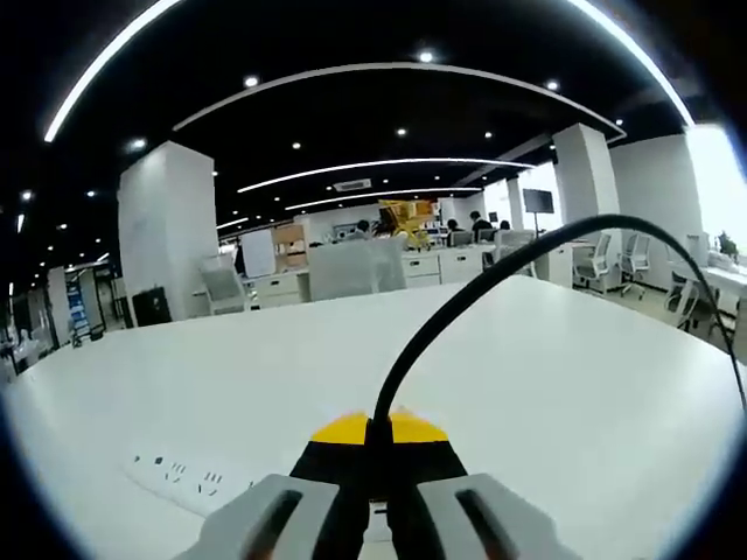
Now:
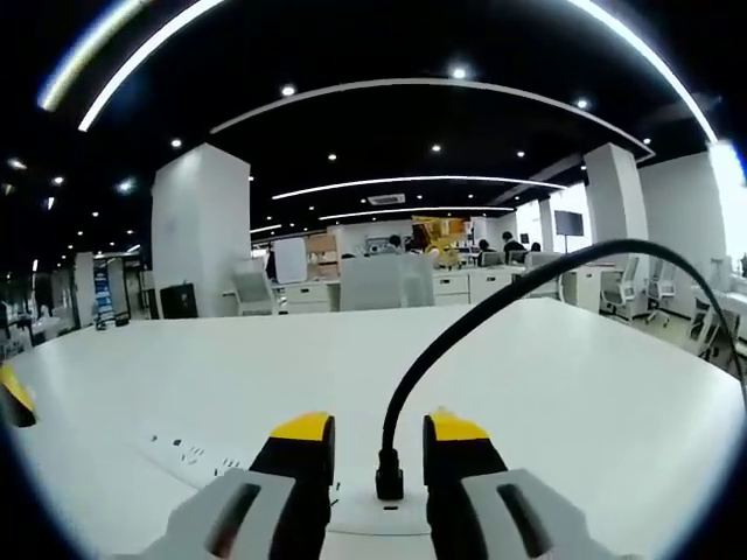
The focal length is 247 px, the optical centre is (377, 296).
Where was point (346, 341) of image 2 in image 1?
[319, 333]
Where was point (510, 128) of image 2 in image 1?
[478, 110]
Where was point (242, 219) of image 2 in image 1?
[208, 216]
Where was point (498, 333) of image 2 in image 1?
[475, 314]
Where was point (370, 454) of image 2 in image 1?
hidden
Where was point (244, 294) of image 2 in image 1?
[215, 292]
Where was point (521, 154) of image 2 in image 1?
[488, 135]
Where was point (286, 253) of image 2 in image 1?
[254, 246]
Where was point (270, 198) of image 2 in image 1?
[235, 192]
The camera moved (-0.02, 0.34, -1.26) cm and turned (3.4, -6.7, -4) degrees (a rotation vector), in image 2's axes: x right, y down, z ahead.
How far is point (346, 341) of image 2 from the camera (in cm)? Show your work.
Match in image 1: (319, 333)
Lens distortion: small
Without the rotation = (319, 333) rotated by (-3.4, 6.7, 4) degrees = (345, 344)
Shift in y = 344 − 341 = 3 px, too small to triangulate
Depth ≈ 46.2 cm
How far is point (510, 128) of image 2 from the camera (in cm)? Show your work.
Match in image 1: (478, 110)
Lens distortion: too large to triangulate
Depth ≈ 266.8 cm
